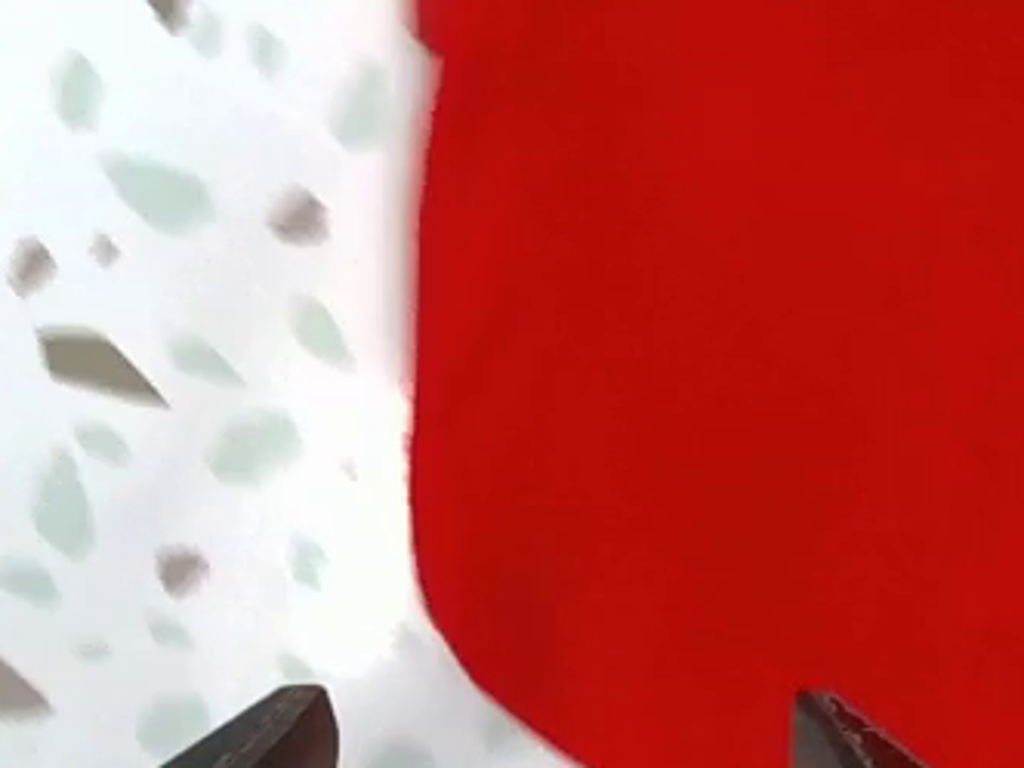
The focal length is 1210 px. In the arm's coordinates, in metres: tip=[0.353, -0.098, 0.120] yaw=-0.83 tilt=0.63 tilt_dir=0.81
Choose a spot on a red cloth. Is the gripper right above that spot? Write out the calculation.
Red cloth: pixel (1007, 211)
Where the gripper would land: (602, 531)
Error right in the image ≈ 0.078 m
Error up in the image ≈ 0.065 m
Image right, in the arm's axes = (cos(yaw), sin(yaw)) = (cos(-0.83), sin(-0.83)) = (0.675, -0.738)
Image up, in the arm's axes = (-sin(yaw), cos(yaw)) = (0.738, 0.675)
Move = error right * image right + error up * image up = 0.078 * (0.675, -0.738) + 0.065 * (0.738, 0.675) = (0.101, -0.014) m
New position = tip + move = (0.353, -0.098) + (0.101, -0.014) = (0.454, -0.112) m
Length of the move = sqrt(0.101^2 + (-0.014)^2) = 0.102 m
Lined up (within 0.02 m)? 0.102 >= 0.02, so no
